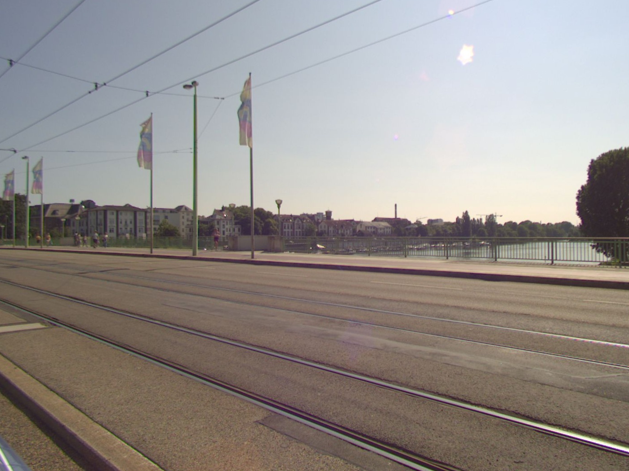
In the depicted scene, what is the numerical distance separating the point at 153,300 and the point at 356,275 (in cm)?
835

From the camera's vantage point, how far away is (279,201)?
30.1m

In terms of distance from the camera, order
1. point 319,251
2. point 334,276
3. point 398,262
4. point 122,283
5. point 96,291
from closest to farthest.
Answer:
point 96,291 < point 122,283 < point 334,276 < point 398,262 < point 319,251

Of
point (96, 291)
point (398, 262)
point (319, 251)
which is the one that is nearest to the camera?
point (96, 291)

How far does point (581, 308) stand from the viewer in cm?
827

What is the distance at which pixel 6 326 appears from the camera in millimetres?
7300

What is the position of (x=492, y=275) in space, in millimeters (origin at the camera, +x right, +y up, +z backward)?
(5839, -1264, -14334)

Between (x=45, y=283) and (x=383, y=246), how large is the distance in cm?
1530

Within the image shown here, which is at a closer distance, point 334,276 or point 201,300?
point 201,300

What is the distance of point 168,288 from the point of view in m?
12.1

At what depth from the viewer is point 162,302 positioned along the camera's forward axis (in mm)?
9525

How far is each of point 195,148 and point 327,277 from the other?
16.9m

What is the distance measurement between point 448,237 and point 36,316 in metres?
17.0

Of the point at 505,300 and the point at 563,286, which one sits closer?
the point at 505,300

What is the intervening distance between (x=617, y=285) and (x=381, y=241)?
13341 mm

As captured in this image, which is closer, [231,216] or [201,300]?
[201,300]

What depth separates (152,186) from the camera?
33382mm

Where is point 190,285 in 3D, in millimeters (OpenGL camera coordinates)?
(-3416, -1358, -12828)

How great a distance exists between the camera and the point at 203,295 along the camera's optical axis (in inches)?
418

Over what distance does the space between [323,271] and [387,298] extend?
9.26 m

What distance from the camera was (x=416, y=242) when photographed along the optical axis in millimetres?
22512

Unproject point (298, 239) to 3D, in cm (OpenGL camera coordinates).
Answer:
(-99, -23, -2886)

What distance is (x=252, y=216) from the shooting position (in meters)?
24.6
